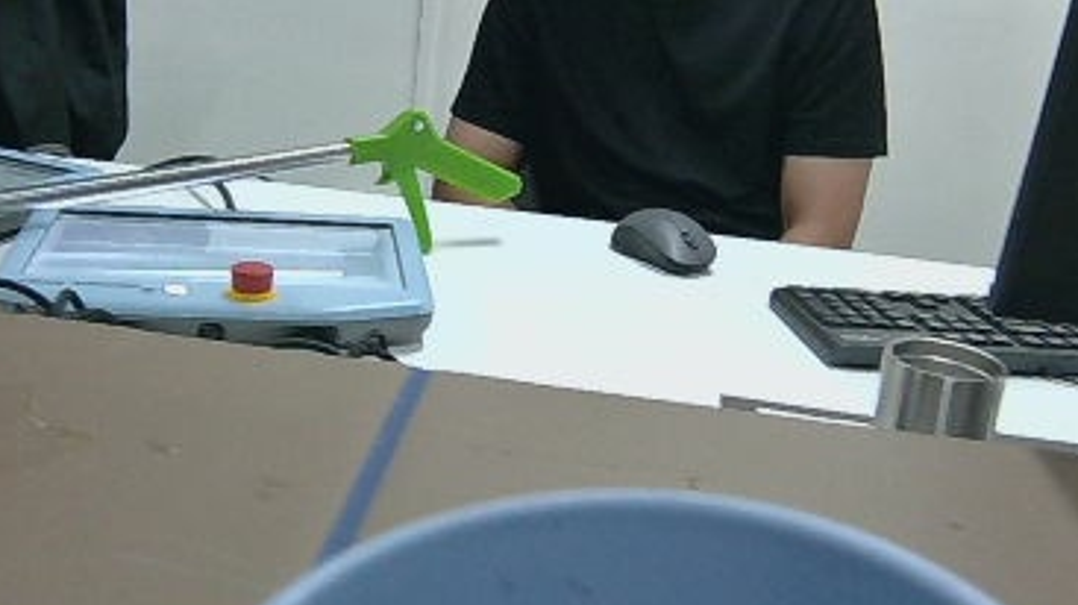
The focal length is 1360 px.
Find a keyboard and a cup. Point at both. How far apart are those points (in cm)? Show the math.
Keyboard: at (844, 321), depth ≈ 102.3 cm
Cup: at (941, 386), depth ≈ 63.5 cm
Difference in the image plane ≈ 5.8 cm
Depth difference = 102.3 - 63.5 = 38.8 cm
Distance = √(difference in the image plane² + depth difference²) = √(5.8² + 38.8²) = 39.2 cm
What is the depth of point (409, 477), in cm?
51.6
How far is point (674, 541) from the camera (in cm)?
20.8
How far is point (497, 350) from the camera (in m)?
0.942
